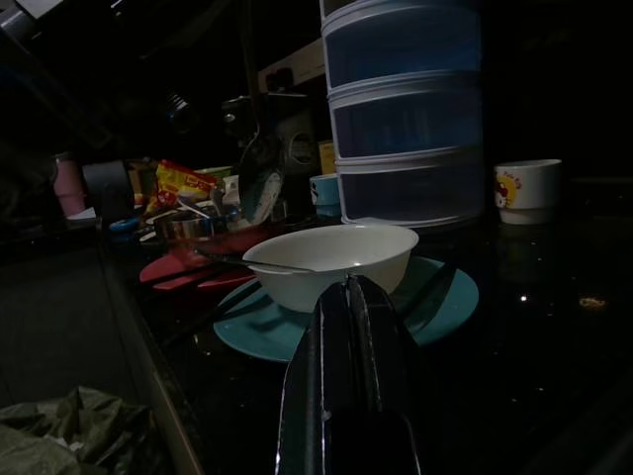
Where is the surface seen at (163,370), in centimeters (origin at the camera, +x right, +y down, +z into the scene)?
(-11.3, 10.3, 29.3)

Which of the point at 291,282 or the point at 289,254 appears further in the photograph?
the point at 289,254

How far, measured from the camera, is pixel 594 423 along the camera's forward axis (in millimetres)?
202

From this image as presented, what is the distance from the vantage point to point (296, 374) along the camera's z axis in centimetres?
7.5

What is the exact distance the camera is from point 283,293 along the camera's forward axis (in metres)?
0.31

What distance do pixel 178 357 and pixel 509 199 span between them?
468 mm

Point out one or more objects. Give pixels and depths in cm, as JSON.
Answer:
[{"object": "bowl", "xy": [332, 259], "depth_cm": 41.7}]

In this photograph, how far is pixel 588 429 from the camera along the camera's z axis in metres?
0.20

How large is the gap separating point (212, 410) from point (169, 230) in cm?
28.3

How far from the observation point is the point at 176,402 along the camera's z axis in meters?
0.25

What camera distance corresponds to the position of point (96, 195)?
112.7cm

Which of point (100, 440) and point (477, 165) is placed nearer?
point (477, 165)

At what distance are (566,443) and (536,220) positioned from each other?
41.3 cm

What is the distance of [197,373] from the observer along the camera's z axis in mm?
280

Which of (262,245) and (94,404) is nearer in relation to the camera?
(262,245)

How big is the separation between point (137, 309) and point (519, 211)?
499mm

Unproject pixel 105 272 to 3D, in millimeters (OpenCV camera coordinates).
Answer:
(-608, 119, 1141)

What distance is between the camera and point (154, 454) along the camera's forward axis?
3.151ft
